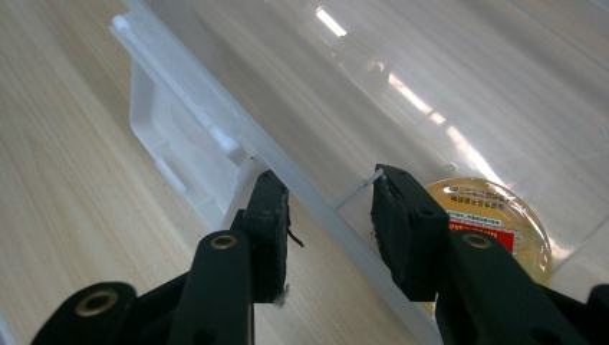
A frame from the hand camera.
How far is the round sticker at x=496, y=216 located from the surface at x=171, y=53?
a: 0.321 metres b: 0.148 metres
b
Camera distance of the round sticker at x=496, y=216?
a: 0.098 metres b: 0.206 metres c: 0.142 metres d: 0.298 metres
c
Roughly how much farther back than the surface at x=171, y=53 is the surface at x=504, y=204?
a: 0.051 metres b: 0.091 metres c: 0.028 metres d: 0.016 metres
a
Determine the additional camera distance of the surface at x=145, y=282 over the surface at x=461, y=209.
a: 0.105 metres b: 0.034 metres c: 0.060 metres
b
From where this photo was taken, how far away is the surface at x=15, y=249?
a: 0.489 metres b: 0.305 metres c: 0.190 metres d: 0.785 metres
c
Estimate how far the surface at x=152, y=275 lies from the surface at x=461, y=209 in the physical scene.
a: 0.067 metres b: 0.169 metres c: 0.042 metres d: 0.107 metres
b
What depth would a depth sensor at the camera report for the surface at x=152, y=275?
a: 0.179 metres b: 0.305 metres c: 0.105 metres d: 0.062 metres
a
